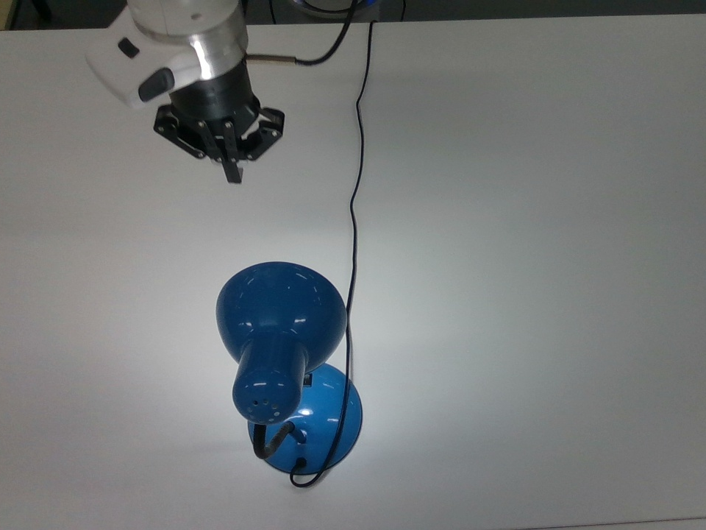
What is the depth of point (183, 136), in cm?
65.9
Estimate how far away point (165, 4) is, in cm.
48.5
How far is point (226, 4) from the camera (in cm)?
50.9
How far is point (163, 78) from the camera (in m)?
0.52
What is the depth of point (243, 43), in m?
0.56
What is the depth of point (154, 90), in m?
0.53
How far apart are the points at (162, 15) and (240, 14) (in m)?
0.07
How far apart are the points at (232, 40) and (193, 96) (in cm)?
6.7
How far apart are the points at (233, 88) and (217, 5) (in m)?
0.09
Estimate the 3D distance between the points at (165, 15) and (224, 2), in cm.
4.6
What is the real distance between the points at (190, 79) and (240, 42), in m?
0.05
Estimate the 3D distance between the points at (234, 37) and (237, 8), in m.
0.02
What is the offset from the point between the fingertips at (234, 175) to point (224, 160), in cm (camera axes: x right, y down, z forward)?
-0.3, -1.2, -3.5
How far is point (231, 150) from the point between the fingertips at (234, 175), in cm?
5.9
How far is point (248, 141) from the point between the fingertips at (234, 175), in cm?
5.9
